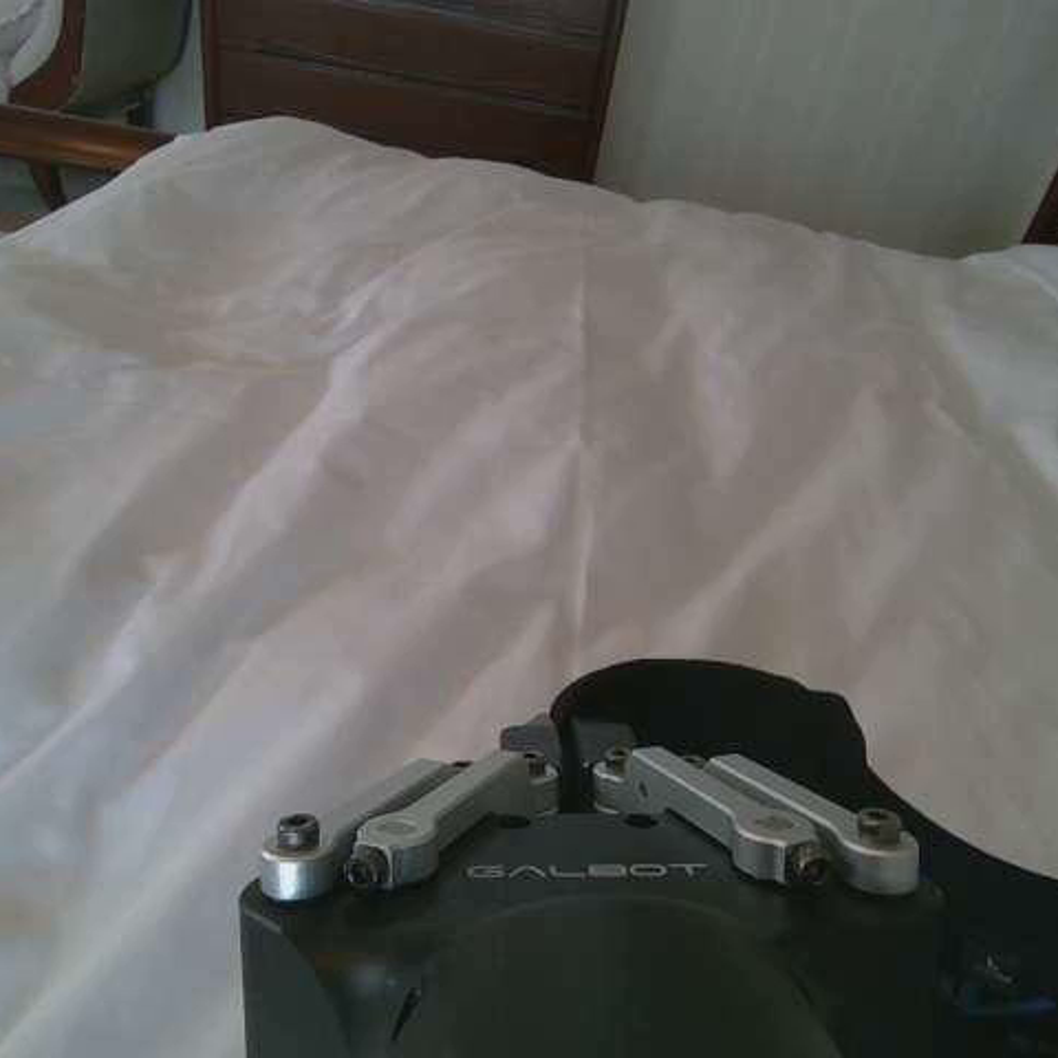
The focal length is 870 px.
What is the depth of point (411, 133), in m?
2.442
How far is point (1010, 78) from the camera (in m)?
2.698
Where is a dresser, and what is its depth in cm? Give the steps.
Position in the image: (468, 78)
Edges: (206, 90), (609, 90)
Apparent size = 609 - 206 = 403 px
Physical size ~ 112.1 cm
Distance from the camera = focal length * physical size / apparent size = 870 * 112.1 / 403 = 242.0 cm
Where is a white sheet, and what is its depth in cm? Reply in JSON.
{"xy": [267, 472], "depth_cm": 49.2}
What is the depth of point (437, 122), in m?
2.426
